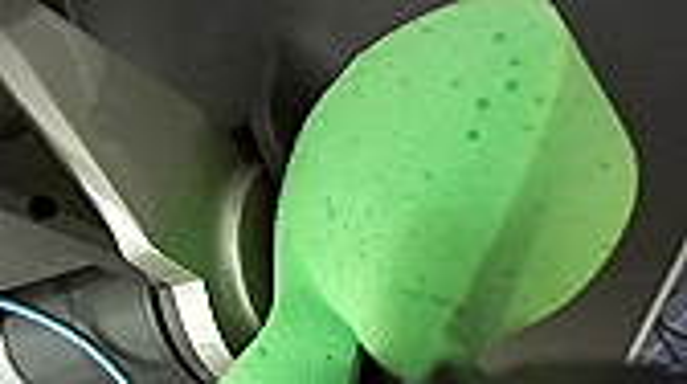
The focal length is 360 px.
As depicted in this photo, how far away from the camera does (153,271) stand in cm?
13.2

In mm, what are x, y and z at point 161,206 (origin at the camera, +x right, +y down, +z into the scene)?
(-64, 4, 132)

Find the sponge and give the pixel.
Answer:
[451, 194]

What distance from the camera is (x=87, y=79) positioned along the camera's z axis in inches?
4.82

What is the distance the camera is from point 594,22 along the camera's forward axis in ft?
0.512

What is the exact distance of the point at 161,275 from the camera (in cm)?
13.3

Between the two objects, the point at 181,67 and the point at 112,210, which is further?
the point at 181,67

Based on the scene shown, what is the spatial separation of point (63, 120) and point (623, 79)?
8.71 inches

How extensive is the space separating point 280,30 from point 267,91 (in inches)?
1.95

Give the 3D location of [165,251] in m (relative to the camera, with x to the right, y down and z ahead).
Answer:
(-0.061, 0.020, 0.129)

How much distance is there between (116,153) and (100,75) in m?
0.029

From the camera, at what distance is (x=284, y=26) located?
0.204 m

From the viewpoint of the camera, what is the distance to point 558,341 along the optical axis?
0.191 metres

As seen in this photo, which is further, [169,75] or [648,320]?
[169,75]

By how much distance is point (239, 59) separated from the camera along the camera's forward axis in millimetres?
247

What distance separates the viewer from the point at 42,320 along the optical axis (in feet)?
0.532

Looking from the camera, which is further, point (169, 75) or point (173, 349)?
point (169, 75)

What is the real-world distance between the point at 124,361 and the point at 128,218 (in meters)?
0.084
